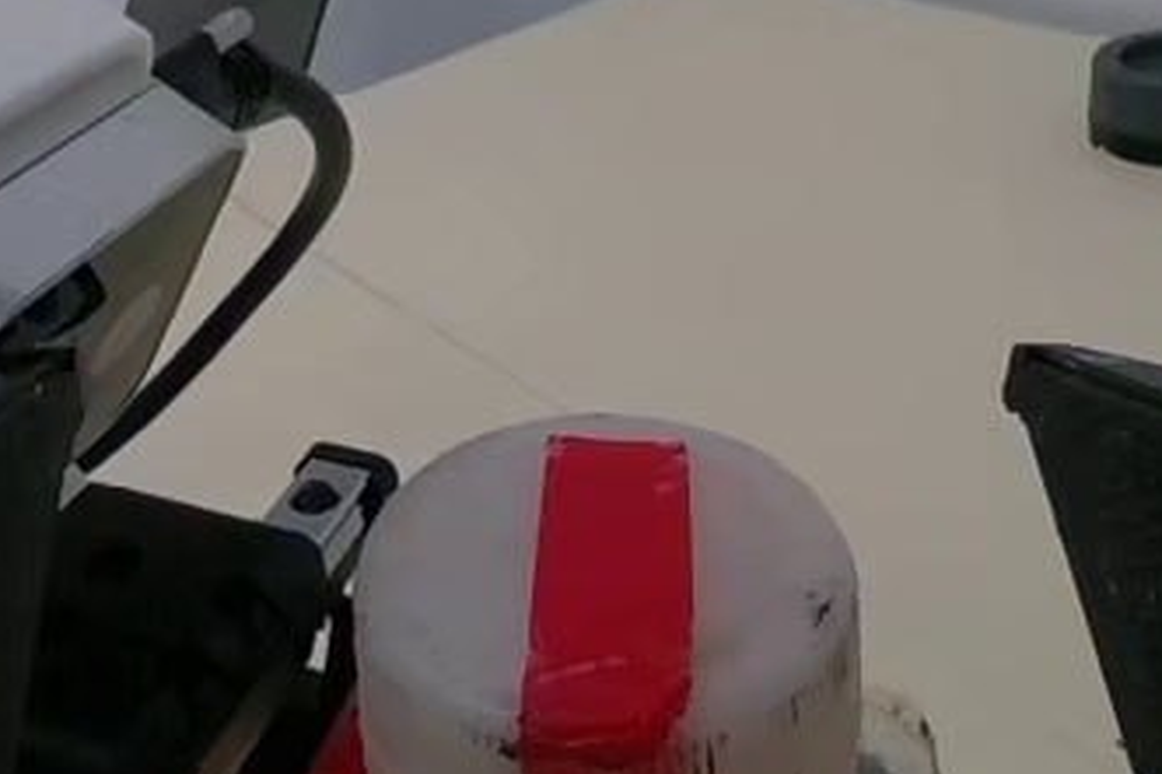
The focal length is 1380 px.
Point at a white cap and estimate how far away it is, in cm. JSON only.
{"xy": [610, 681], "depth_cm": 8.9}
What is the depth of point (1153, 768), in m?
0.085
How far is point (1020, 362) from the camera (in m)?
0.098
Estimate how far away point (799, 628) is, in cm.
9.3
